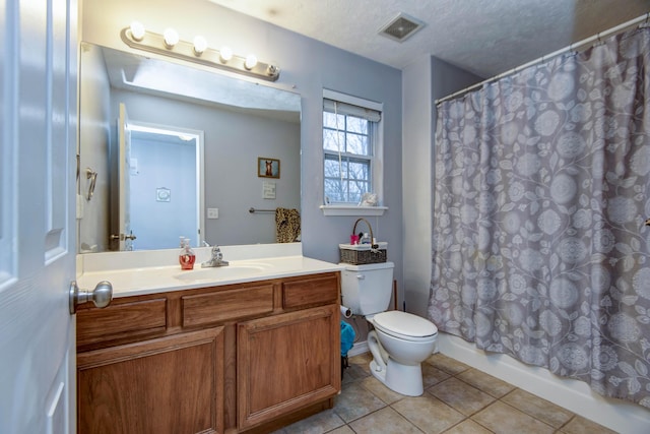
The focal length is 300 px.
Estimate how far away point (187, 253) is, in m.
1.639
